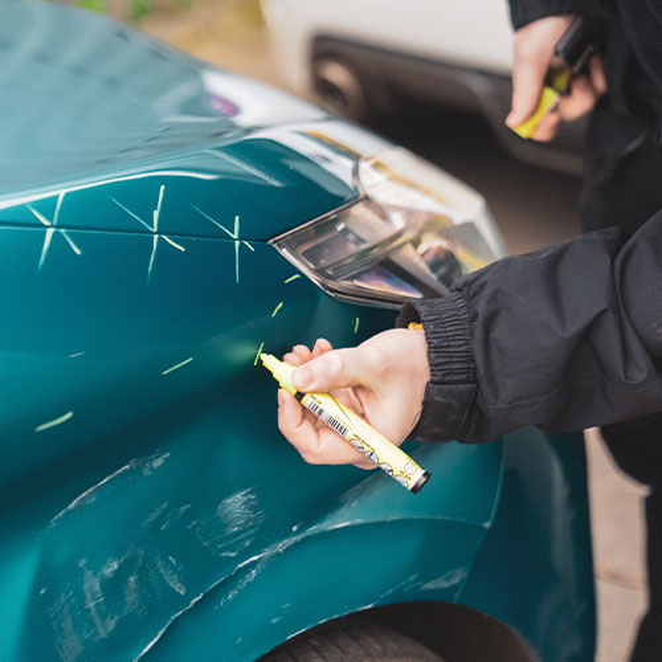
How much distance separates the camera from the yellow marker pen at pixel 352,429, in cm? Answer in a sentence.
The depth of the yellow marker pen at pixel 352,429 is 98.0 cm.
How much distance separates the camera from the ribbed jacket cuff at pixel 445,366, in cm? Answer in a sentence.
The depth of the ribbed jacket cuff at pixel 445,366 is 100.4 cm.
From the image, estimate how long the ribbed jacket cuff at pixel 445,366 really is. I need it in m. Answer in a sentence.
Physically, the ribbed jacket cuff at pixel 445,366 is about 0.106 m in length.
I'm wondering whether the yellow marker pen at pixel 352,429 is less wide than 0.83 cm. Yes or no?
No
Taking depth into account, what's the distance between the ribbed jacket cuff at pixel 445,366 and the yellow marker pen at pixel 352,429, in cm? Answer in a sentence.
A string stretched from the ribbed jacket cuff at pixel 445,366 to the yellow marker pen at pixel 352,429 would measure 8.6 cm.
